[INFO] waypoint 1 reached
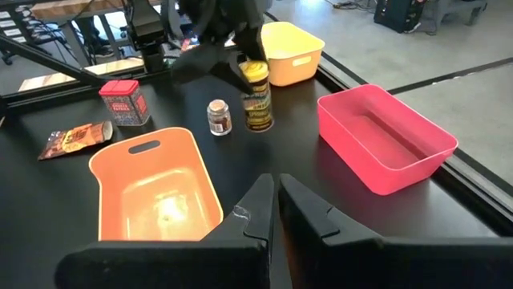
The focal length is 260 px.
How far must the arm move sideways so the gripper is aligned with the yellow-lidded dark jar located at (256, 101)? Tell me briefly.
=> Roughly 0.008 m to the left.
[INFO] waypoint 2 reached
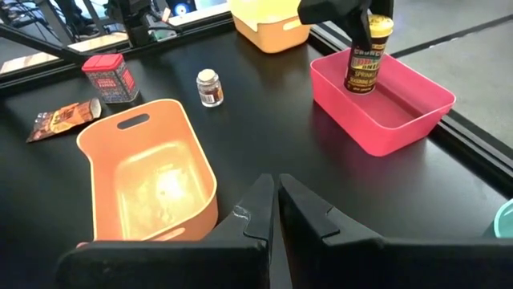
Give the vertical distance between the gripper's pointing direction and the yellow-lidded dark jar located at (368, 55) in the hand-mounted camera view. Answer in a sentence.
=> You need 0.044 m up.
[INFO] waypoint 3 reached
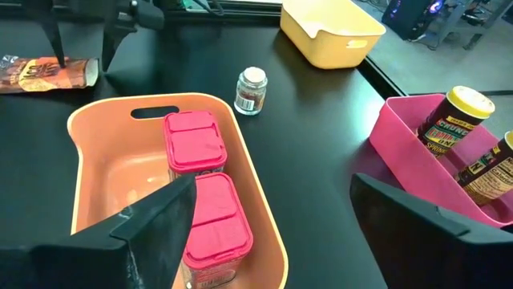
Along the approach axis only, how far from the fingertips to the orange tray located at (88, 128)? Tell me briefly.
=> 0.128 m along the approach axis.
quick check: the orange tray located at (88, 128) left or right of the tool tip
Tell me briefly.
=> Hmm, left.
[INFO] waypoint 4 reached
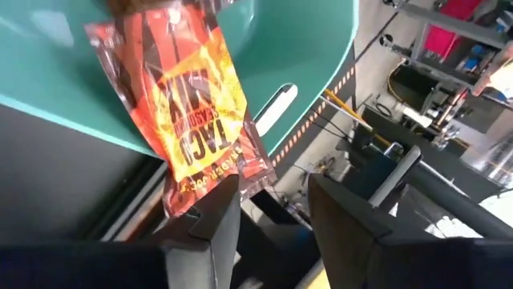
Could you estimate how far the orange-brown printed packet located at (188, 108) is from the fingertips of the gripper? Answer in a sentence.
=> The orange-brown printed packet located at (188, 108) is 0.070 m away.
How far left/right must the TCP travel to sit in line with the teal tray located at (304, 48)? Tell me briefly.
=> Roughly 0.025 m to the right.
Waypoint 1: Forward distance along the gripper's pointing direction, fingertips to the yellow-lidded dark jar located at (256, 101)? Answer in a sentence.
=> That'd be 0.300 m.
